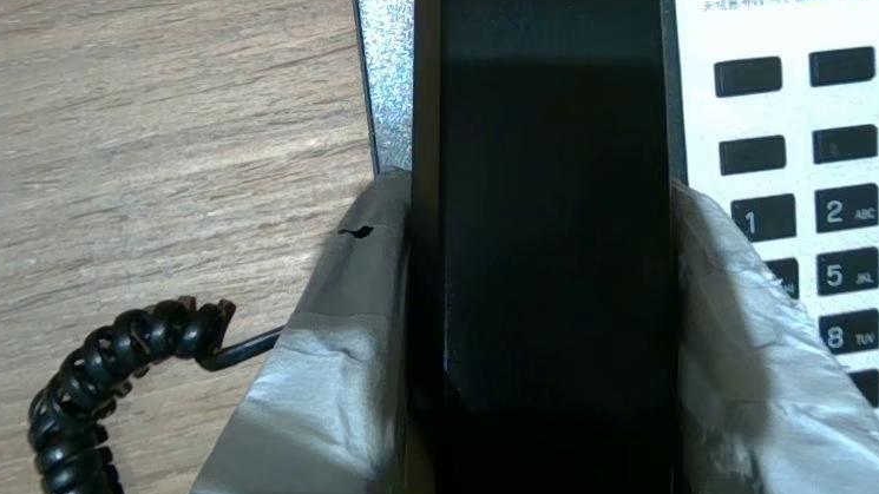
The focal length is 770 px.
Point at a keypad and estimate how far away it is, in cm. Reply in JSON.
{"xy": [852, 202], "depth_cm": 18.2}
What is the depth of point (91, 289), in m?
0.21
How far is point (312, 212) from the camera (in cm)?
21.9
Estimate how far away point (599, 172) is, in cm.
9.6
